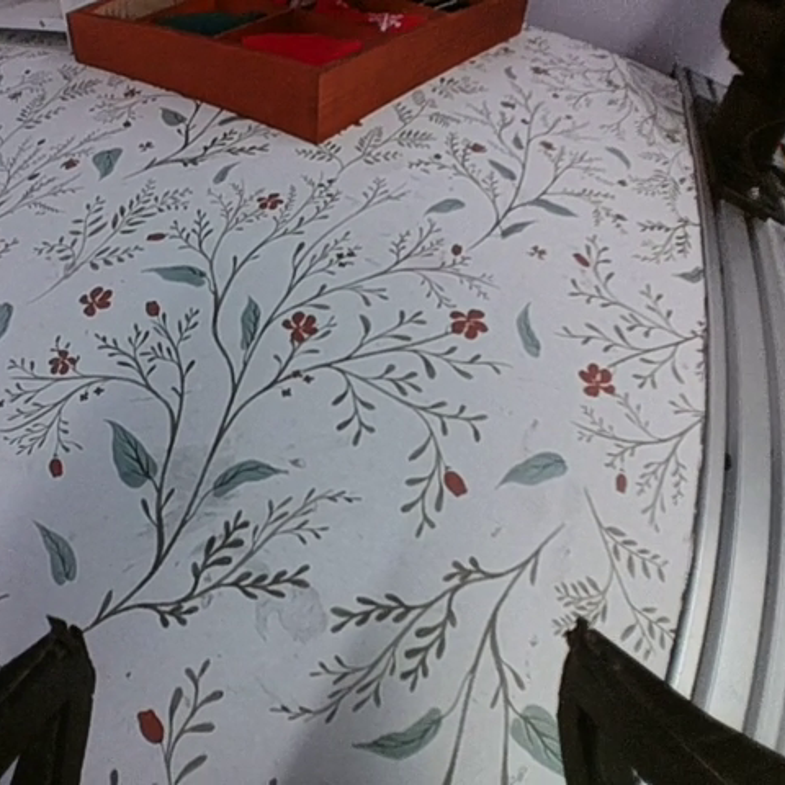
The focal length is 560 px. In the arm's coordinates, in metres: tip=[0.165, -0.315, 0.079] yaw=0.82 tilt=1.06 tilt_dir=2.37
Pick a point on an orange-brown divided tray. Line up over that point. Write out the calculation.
Orange-brown divided tray: at (309, 102)
Spot straight below the gripper: (311, 690)
Error right in the image ~ -0.006 m
Error up in the image ~ 0.294 m
Image right, in the arm's axes = (cos(yaw), sin(yaw)) = (cos(0.82), sin(0.82)) = (0.682, 0.731)
Image up, in the arm's axes = (-sin(yaw), cos(yaw)) = (-0.731, 0.682)
Move = error right * image right + error up * image up = -0.006 * (0.682, 0.731) + 0.294 * (-0.731, 0.682) = (-0.219, 0.196) m
New position = tip + move = (0.165, -0.315) + (-0.219, 0.196) = (-0.054, -0.119) m
Length of the move = sqrt((-0.219)**2 + 0.196**2) = 0.294 m
Lined up already (within 0.02 m)? 0.294 >= 0.02, so no
